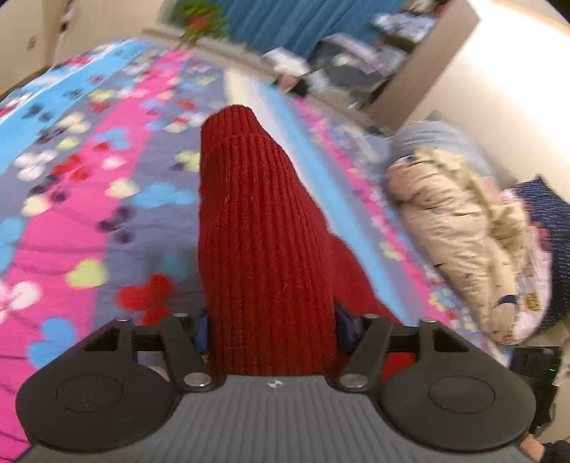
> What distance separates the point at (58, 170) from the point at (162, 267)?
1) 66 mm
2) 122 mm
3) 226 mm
3) 226 mm
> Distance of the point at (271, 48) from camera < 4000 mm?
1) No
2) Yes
2) Yes
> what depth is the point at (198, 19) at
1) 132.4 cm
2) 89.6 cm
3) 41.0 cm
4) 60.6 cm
1) 132.4 cm
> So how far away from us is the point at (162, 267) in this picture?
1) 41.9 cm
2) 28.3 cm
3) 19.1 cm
2) 28.3 cm
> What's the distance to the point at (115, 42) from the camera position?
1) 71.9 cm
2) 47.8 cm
1) 71.9 cm
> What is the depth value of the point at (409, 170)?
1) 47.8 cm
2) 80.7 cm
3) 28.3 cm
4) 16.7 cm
2) 80.7 cm
